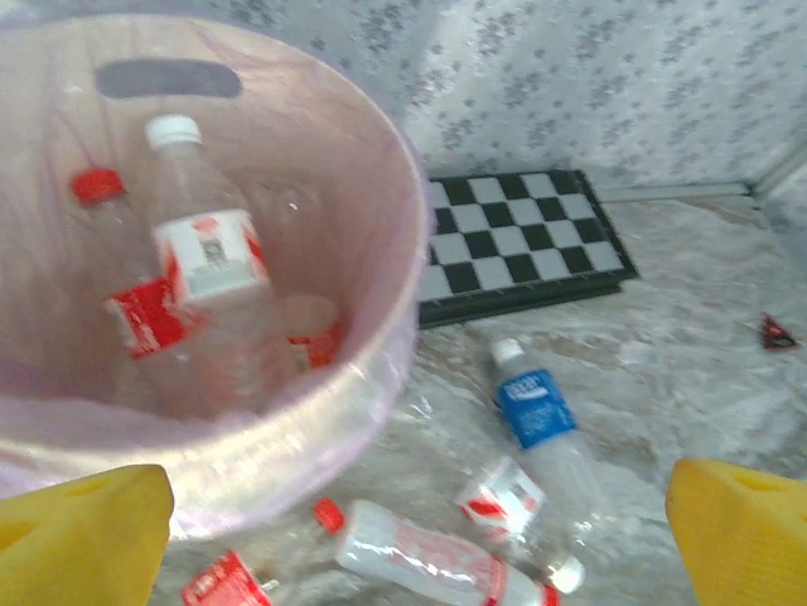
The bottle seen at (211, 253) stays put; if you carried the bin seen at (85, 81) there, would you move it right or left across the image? right
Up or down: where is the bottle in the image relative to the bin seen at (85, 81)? down
